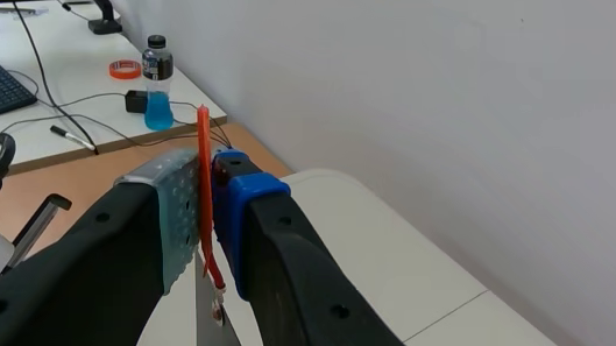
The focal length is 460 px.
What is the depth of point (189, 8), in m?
1.24
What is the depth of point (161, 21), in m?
1.41
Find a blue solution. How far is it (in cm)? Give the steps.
Position in the image: (157, 118)
Opposite edges: (158, 92), (158, 129)
Size in the image = 129 − 92 = 37 px
True size ≈ 8.9 cm
Depth = focal length × true size / size in the image = 460 × 8.9 / 37 = 110.6 cm
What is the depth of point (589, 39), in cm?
49.4
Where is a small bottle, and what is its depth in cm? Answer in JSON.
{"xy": [157, 63], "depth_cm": 98.7}
